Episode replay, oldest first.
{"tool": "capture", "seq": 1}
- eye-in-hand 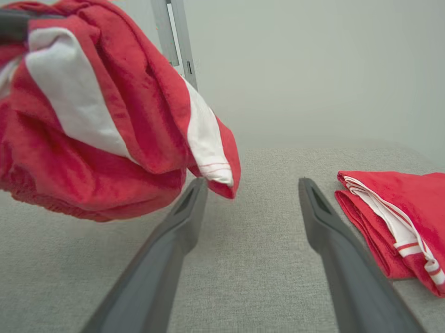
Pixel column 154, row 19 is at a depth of 613 mm.
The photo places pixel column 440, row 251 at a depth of 200 mm.
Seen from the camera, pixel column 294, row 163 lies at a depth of 393 mm.
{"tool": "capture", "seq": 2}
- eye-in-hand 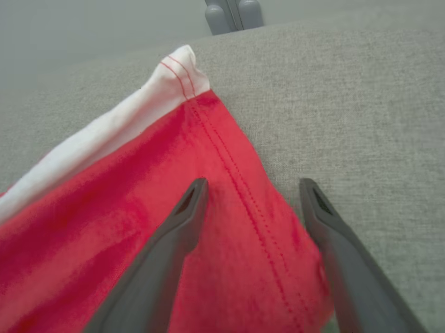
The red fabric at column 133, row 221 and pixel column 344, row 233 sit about 98 mm from each other.
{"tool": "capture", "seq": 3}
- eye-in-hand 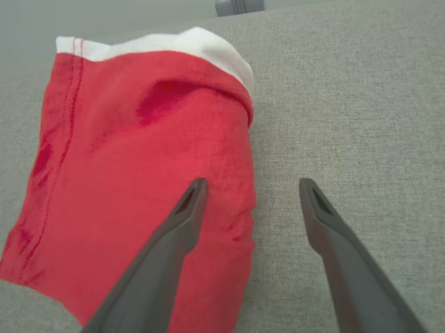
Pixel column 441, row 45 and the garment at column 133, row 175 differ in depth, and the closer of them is the garment at column 133, row 175.
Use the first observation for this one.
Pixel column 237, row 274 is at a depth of 231 mm.
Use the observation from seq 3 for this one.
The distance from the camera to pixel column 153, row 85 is 112 mm.
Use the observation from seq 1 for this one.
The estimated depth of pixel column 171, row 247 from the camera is 74 mm.
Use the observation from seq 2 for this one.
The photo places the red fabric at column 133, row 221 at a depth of 121 mm.
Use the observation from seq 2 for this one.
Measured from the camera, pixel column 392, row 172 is 99 mm away.
